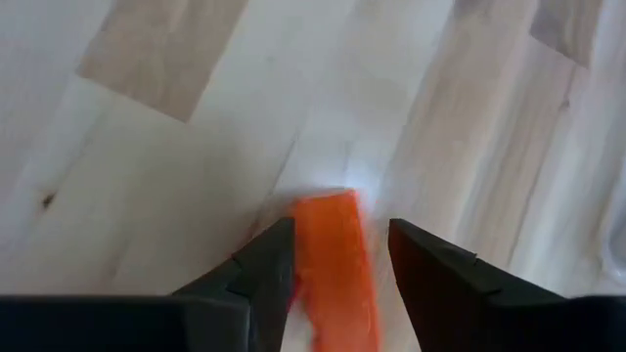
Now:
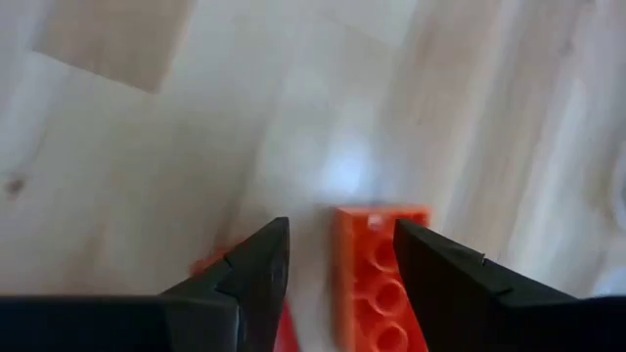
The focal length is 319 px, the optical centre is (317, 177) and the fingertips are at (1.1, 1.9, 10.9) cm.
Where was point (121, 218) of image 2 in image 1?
[145, 232]
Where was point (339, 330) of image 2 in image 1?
out of view
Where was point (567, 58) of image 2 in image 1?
[564, 113]
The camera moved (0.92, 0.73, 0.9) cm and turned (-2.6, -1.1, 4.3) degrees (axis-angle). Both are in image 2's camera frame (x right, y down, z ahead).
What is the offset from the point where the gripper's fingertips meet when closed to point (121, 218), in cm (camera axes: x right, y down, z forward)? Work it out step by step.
Match in image 1: (145, 232)
Lens distortion: small
Without the rotation = (145, 232) rotated by (2.6, 1.1, -4.3) degrees = (158, 229)
Shift in x = 158 - 121 = 37 px
Pixels from centre = 158 - 317 = -159 px
Depth = (focal length * move right - pixels from centre * move ahead) / shift = (319 * 0.92 - (-159) * 0.9) / 37 = (293.48 - (-143.1)) / 37 = 436.58 / 37 = 11.8 cm
Right of the camera = (x - centre x) * depth / focal length = (121 - 317) * 11.8 / 319 = -7.3 cm
Down from the camera = (y - centre y) * depth / focal length = (218 - 177) * 11.8 / 319 = 1.5 cm
Offset = (right, down, depth) - fingertips = (-7.3, 1.5, 11.8) - (1.1, 1.9, 10.9) = (-8.4, -0.4, 0.9) cm
Would closing now pinch that exact spot? no
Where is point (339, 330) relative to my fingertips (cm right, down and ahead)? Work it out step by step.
Match in image 1: out of view, so can't triangulate
Depth ~ 12.8 cm
Right of the camera = (x - centre x) * depth / focal length = (339 - 317) * 12.8 / 319 = 0.9 cm
Down from the camera = (y - centre y) * depth / focal length = (330 - 177) * 12.8 / 319 = 6.1 cm
Offset = (right, down, depth) - fingertips = (0.9, 6.1, 12.8) - (1.1, 1.9, 10.9) = (-0.2, 4.2, 1.9) cm
Would closing now pinch that exact spot? no
